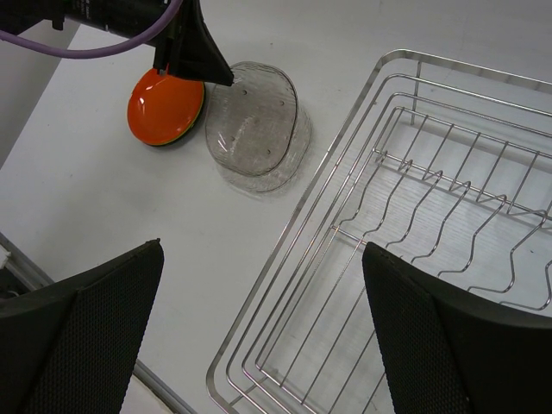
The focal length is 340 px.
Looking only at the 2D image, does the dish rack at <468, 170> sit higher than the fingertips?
Yep

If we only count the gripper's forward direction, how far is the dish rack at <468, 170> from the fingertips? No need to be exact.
0.21 m

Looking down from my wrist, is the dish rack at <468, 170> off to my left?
Nope

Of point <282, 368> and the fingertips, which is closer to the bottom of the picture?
Point <282, 368>

